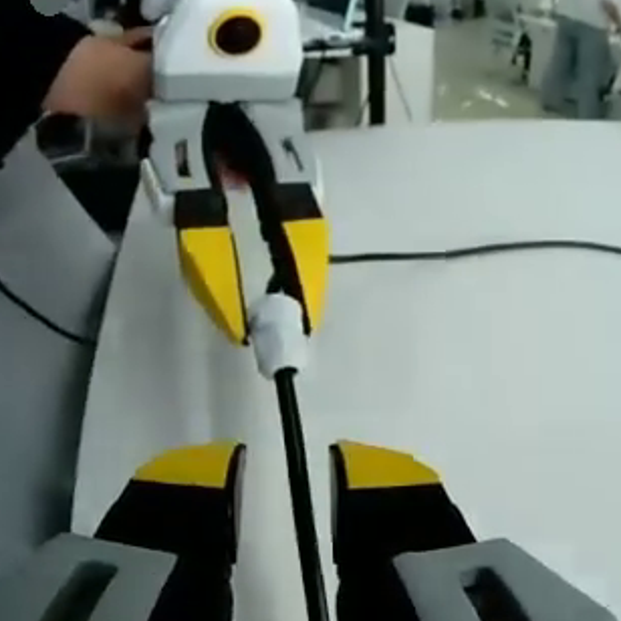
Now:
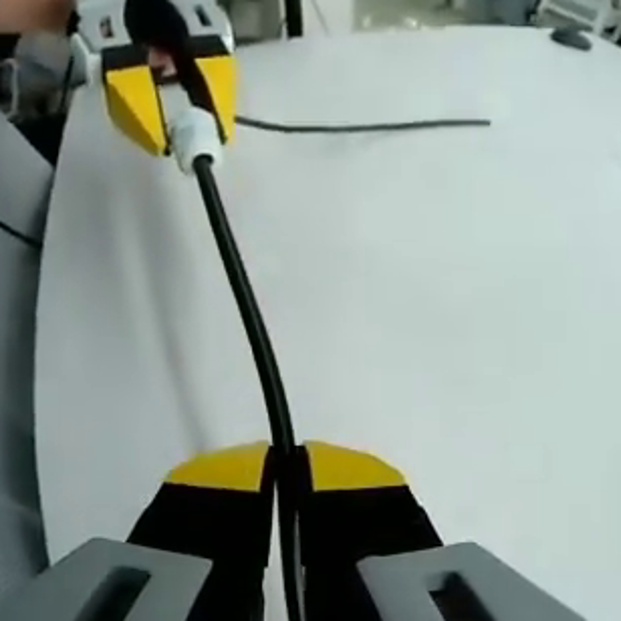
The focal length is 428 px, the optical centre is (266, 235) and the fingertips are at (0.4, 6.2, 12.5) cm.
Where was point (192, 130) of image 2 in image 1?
[276, 328]
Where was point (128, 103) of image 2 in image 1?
[203, 277]
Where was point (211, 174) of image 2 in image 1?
[293, 389]
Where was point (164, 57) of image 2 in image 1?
[242, 184]
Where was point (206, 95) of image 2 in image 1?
[292, 271]
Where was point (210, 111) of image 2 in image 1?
[296, 297]
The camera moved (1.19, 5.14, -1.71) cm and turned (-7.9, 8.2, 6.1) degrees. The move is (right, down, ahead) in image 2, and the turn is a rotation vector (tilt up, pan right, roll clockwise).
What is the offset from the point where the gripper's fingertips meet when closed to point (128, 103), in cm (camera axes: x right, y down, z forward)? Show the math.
In image 1: (203, 277)
Lens distortion: too large to triangulate
Depth ~ 19.1 cm
Right of the camera ~ -6.6 cm
Down from the camera ~ -6.3 cm
Offset = (right, down, depth) - fingertips = (-6.6, -6.3, 19.1) - (0.4, 6.2, 12.5) = (-7.0, -12.5, 6.6) cm
Between the fingers? no
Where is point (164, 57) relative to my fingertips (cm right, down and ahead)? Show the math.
In image 1: (242, 184)
Lens distortion: too large to triangulate
Depth ~ 23.4 cm
Right of the camera ~ -6.1 cm
Down from the camera ~ -10.6 cm
Offset = (right, down, depth) - fingertips = (-6.1, -10.6, 23.4) - (0.4, 6.2, 12.5) = (-6.5, -16.8, 10.9) cm
Between the fingers? no
